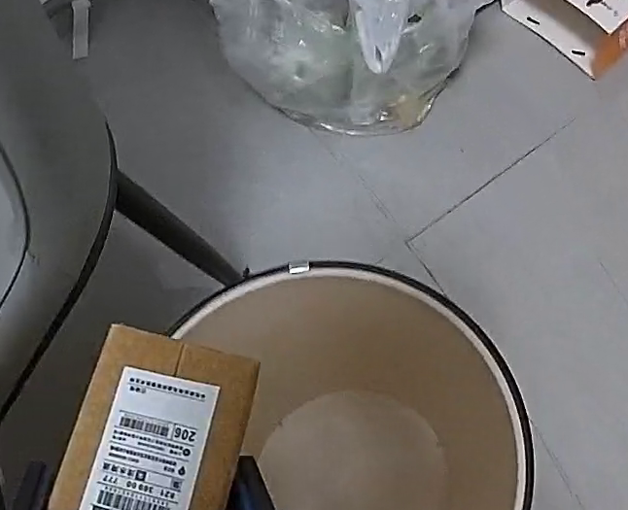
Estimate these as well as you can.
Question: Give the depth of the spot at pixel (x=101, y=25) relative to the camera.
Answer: Close to 106.4 centimeters.

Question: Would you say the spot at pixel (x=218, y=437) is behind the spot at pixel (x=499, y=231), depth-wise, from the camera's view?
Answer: Nope

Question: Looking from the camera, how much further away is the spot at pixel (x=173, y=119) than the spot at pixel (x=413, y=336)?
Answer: 57.3 centimeters behind.

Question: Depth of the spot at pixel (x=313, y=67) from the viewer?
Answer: Approximately 76.4 centimeters.

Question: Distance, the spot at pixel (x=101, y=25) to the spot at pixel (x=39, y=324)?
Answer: approx 87.3 centimeters

